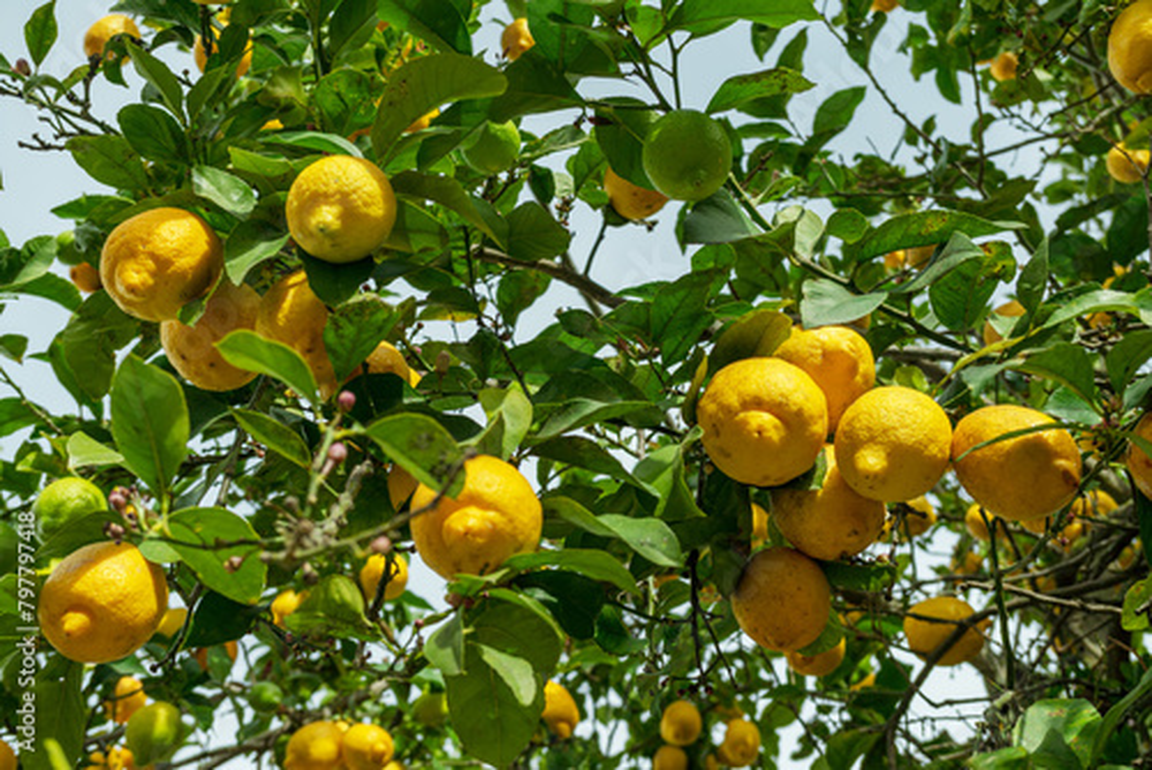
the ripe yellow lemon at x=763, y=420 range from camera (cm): 85.3
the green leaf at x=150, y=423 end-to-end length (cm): 7.5
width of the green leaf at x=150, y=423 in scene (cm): 4.0
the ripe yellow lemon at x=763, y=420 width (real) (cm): 7.3
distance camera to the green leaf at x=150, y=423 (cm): 81.3
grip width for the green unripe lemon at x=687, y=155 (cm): 5.4
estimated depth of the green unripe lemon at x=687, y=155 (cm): 91.1
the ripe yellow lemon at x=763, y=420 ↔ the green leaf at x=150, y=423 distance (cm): 33.3
